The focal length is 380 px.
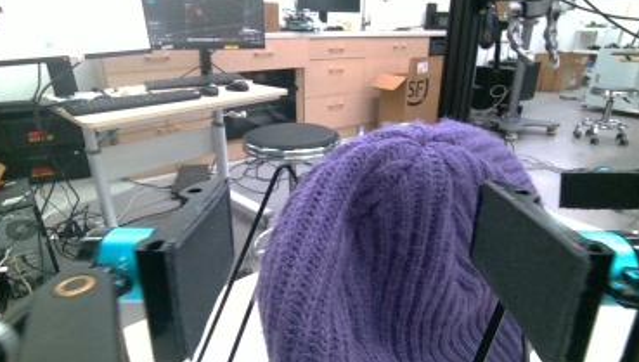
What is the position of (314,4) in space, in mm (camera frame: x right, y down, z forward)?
(-42, -1435, 3065)

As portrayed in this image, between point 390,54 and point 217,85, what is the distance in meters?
1.90

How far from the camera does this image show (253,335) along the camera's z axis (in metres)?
0.34

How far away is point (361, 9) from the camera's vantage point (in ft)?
10.79

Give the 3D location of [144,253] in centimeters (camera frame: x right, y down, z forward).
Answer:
(-3.7, 1.5, 7.8)

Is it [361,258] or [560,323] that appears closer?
[560,323]

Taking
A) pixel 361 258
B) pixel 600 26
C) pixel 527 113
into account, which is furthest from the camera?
pixel 600 26

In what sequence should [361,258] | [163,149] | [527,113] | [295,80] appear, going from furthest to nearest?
[527,113], [295,80], [163,149], [361,258]

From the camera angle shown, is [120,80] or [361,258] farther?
[120,80]

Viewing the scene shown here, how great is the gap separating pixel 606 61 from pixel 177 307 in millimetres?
4415

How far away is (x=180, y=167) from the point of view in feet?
8.06

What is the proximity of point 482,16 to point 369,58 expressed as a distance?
1.89 meters

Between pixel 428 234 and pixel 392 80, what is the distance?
2959 millimetres

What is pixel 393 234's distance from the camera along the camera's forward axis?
0.427 ft

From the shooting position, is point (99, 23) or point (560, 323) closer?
point (560, 323)

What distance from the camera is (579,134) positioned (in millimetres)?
3326

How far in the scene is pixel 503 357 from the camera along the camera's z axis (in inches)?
6.52

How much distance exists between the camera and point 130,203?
208.0cm

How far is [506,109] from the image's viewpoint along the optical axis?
3.58m

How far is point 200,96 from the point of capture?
4.670 ft

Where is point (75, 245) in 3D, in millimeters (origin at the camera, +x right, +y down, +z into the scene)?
(-1074, 282, 1632)

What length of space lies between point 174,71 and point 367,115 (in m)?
1.58

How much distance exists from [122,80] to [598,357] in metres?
2.38
